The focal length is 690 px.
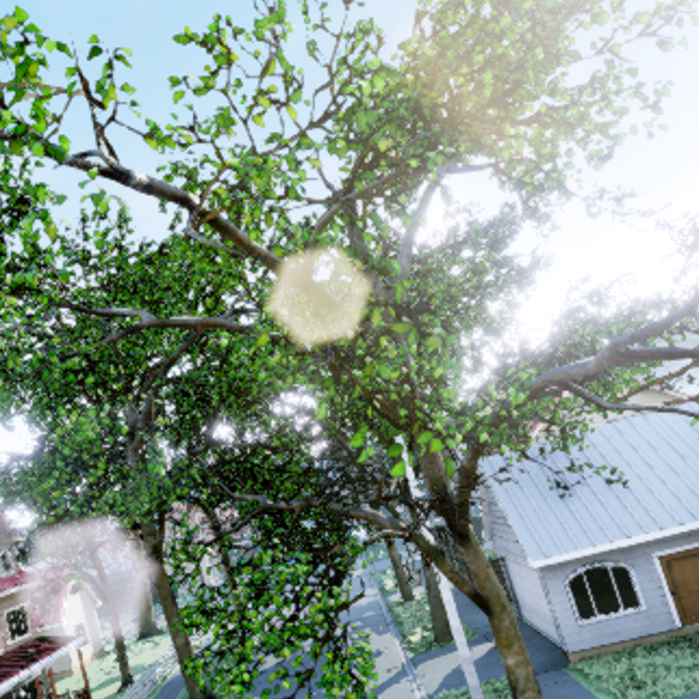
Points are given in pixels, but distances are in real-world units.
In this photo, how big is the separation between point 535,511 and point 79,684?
2698 cm

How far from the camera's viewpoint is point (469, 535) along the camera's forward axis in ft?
40.9

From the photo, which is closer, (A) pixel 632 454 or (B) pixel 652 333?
(B) pixel 652 333

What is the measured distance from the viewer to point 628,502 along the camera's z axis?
75.6ft

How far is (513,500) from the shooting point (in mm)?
23778

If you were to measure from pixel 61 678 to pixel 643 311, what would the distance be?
1543 inches

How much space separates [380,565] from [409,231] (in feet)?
158

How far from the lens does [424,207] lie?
42.0 ft

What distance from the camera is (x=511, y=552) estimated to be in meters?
25.4

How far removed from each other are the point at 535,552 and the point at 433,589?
7.46 metres

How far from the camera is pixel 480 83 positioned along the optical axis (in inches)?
338

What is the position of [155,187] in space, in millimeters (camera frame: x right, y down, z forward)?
(-2262, -1821, 7875)

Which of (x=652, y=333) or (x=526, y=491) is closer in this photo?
(x=652, y=333)

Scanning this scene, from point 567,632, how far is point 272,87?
66.5 feet

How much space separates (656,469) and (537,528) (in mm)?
4313

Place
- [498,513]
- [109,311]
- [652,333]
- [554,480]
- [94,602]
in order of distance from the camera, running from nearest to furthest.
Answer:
[652,333] → [109,311] → [554,480] → [498,513] → [94,602]

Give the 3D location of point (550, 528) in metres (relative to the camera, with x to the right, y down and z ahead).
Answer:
(5.97, 5.67, 22.58)

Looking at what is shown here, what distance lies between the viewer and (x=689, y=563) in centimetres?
2236

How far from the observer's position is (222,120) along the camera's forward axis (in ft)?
22.7

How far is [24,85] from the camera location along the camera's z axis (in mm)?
4585

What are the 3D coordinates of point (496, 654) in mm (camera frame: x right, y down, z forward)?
(4866, 10633, 24393)

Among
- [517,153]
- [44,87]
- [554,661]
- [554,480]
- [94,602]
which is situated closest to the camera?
[44,87]

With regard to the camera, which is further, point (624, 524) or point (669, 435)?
point (669, 435)
